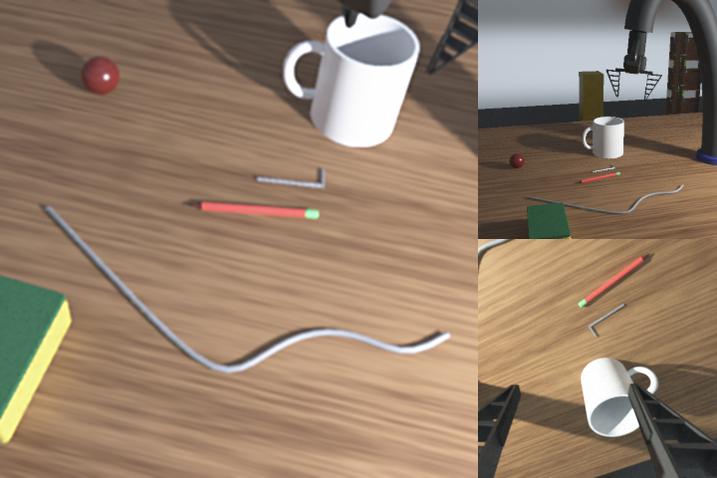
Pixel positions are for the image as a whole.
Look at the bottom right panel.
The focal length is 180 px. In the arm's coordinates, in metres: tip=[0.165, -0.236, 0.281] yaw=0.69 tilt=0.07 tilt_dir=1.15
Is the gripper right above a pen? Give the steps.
Pen: pixel (613, 280)
Spot straight below the gripper: (565, 302)
Error right in the image ≈ 0.072 m
Error up in the image ≈ 0.032 m
Image right, in the arm's axes = (cos(yaw), sin(yaw)) = (cos(0.69), sin(0.69)) = (0.771, 0.637)
Image up, in the arm's axes = (-sin(yaw), cos(yaw)) = (-0.637, 0.771)
Move = error right * image right + error up * image up = 0.072 * (0.771, 0.637) + 0.032 * (-0.637, 0.771) = (0.035, 0.071) m
New position = tip + move = (0.165, -0.236) + (0.035, 0.071) = (0.200, -0.165) m
Distance to move = sqrt(0.035^2 + 0.071^2) = 0.079 m
Lined up (within 0.02 m)? 0.079 >= 0.02, so no
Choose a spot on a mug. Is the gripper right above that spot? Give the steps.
Mug: pixel (608, 385)
Spot straight below the gripper: (565, 302)
Error right in the image ≈ 0.058 m
Error up in the image ≈ -0.105 m
Image right, in the arm's axes = (cos(yaw), sin(yaw)) = (cos(0.69), sin(0.69)) = (0.771, 0.637)
Image up, in the arm's axes = (-sin(yaw), cos(yaw)) = (-0.637, 0.771)
Move = error right * image right + error up * image up = 0.058 * (0.771, 0.637) + (-0.105) * (-0.637, 0.771) = (0.112, -0.044) m
New position = tip + move = (0.165, -0.236) + (0.112, -0.044) = (0.277, -0.280) m
Distance to move = sqrt(0.112^2 + (-0.044)^2) = 0.120 m
Lined up (within 0.02 m)? 0.120 >= 0.02, so no
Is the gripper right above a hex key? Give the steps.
Hex key: pixel (602, 318)
Spot straight below the gripper: (565, 302)
Error right in the image ≈ 0.060 m
Error up in the image ≈ -0.026 m
Image right, in the arm's axes = (cos(yaw), sin(yaw)) = (cos(0.69), sin(0.69)) = (0.771, 0.637)
Image up, in the arm's axes = (-sin(yaw), cos(yaw)) = (-0.637, 0.771)
Move = error right * image right + error up * image up = 0.060 * (0.771, 0.637) + (-0.026) * (-0.637, 0.771) = (0.063, 0.018) m
New position = tip + move = (0.165, -0.236) + (0.063, 0.018) = (0.228, -0.218) m
Distance to move = sqrt(0.063^2 + 0.018^2) = 0.066 m
Lined up (within 0.02 m)? 0.066 >= 0.02, so no
